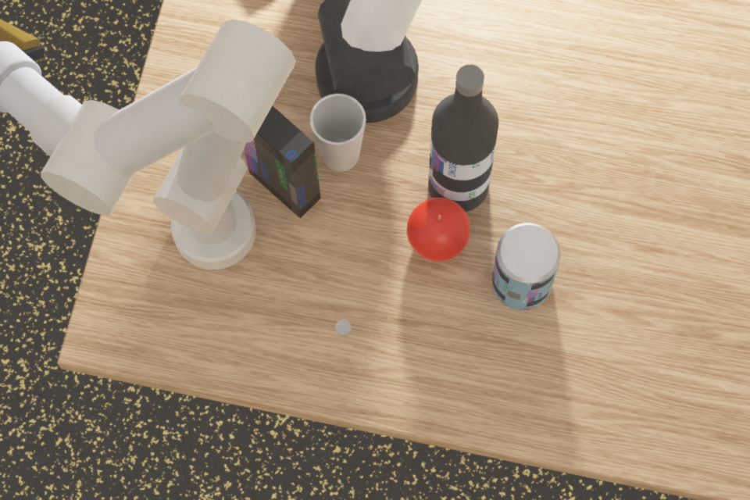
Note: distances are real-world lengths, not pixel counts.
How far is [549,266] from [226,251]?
38.9cm

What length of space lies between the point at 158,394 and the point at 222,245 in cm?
87.3

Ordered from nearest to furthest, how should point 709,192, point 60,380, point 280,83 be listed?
point 280,83
point 709,192
point 60,380

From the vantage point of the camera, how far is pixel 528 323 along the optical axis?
6.033 feet

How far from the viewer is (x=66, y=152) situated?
57.22 inches

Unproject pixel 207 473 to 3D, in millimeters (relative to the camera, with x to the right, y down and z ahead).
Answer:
(-286, 381, 2603)

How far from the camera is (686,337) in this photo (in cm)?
183.1

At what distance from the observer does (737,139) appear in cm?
191.7

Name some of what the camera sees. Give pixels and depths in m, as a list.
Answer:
- bottle [463,142]: 1.701 m
- coin [343,327]: 1.837 m

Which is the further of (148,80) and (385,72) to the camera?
(148,80)

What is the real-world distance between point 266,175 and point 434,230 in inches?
8.55

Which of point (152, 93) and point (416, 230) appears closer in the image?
point (152, 93)

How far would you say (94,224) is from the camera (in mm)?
2760

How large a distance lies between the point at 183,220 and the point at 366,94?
291 millimetres

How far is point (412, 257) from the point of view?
186.9 cm

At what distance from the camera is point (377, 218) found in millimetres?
1887

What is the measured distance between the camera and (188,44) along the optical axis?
1.971m

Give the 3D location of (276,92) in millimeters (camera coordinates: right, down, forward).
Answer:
(-90, -144, 1395)
